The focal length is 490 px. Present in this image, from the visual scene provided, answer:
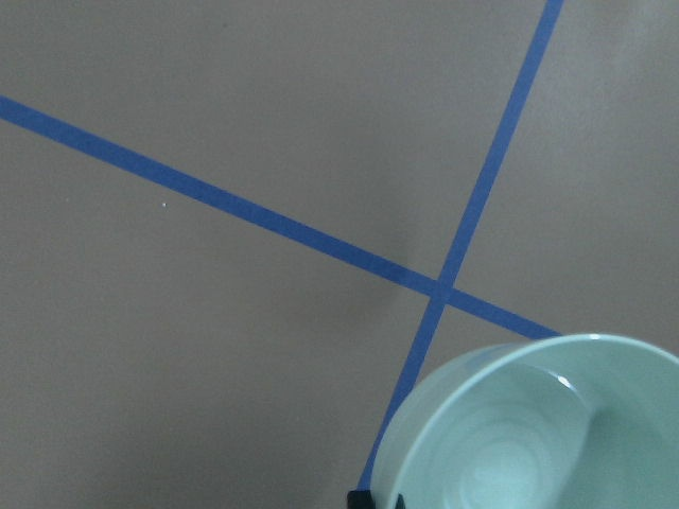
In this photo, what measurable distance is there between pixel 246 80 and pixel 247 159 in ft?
0.133

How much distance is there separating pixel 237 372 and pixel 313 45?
17.6 cm

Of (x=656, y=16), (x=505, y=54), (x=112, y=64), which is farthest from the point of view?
(x=656, y=16)

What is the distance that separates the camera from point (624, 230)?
0.305 meters

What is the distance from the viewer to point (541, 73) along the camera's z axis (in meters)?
0.289

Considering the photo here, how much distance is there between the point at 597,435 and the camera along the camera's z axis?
195 millimetres

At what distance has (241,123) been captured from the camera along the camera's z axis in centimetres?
25.3

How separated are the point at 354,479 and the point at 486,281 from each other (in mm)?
134

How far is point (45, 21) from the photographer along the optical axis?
0.760ft

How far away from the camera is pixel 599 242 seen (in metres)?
0.301

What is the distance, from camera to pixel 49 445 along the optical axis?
238 millimetres

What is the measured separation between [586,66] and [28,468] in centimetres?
37.2

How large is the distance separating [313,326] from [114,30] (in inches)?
6.97

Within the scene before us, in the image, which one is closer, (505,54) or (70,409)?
(70,409)

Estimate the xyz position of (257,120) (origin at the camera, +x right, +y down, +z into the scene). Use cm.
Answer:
(-4.3, -7.1, 25.5)

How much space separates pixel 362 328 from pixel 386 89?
13.1 centimetres

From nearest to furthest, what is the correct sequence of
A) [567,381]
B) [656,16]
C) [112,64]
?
1. [567,381]
2. [112,64]
3. [656,16]

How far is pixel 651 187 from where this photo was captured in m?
0.308

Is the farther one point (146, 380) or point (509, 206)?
point (509, 206)

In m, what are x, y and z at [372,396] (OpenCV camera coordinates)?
(0.018, 0.077, 0.272)

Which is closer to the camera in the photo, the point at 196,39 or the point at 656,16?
the point at 196,39

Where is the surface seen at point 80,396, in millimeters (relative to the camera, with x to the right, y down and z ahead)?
(-127, 68, 241)

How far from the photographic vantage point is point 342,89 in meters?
0.264
